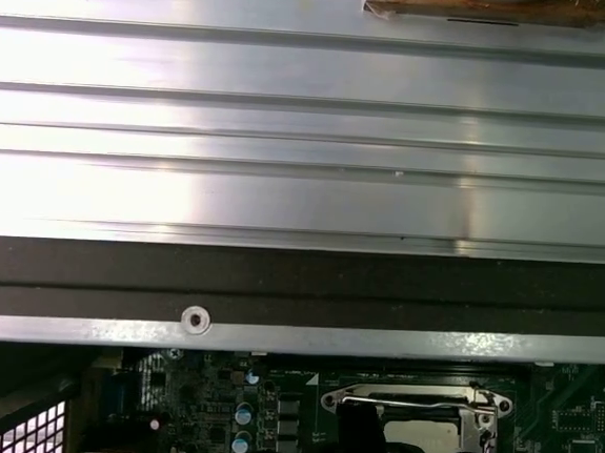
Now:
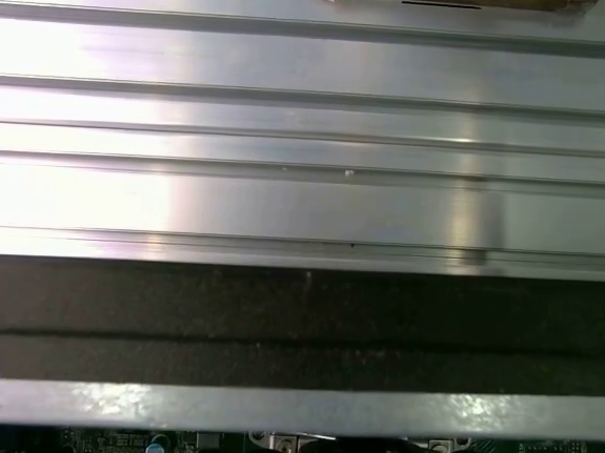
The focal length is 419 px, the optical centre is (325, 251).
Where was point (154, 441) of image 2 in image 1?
[240, 408]
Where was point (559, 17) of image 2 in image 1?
[588, 33]
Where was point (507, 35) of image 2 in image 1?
[542, 49]
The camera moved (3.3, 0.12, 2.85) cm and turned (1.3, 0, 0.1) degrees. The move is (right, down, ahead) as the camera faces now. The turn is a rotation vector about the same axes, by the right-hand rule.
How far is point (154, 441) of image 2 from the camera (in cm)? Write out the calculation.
Match in image 1: (240, 408)
Lens distortion: small
With the camera's turn undone = (240, 408) rotated by (-1.3, 0, -0.1) degrees = (240, 419)
Parallax in x = 240 - 154 = 86 px
Pixels from centre = 240 - 325 = -85 px
Depth = (focal length * move right - pixels from centre * move ahead) / parallax = (419 * 3.3 - (-85) * 2.85) / 86 = (1382.7 - (-242.25)) / 86 = 1624.95 / 86 = 18.9 cm
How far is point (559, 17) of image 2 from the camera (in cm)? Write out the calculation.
Match in image 1: (588, 33)
Lens distortion: small
With the camera's turn undone = (588, 33) rotated by (-1.3, 0, -0.1) degrees = (585, 44)
Parallax in y = 44 - 17 = 27 px
Pixels from centre = 44 - 251 = -207 px
Depth = (focal length * move down - pixels from centre * move ahead) / parallax = (419 * 0.12 - (-207) * 2.85) / 27 = (50.28 - (-589.95)) / 27 = 640.23 / 27 = 23.7 cm
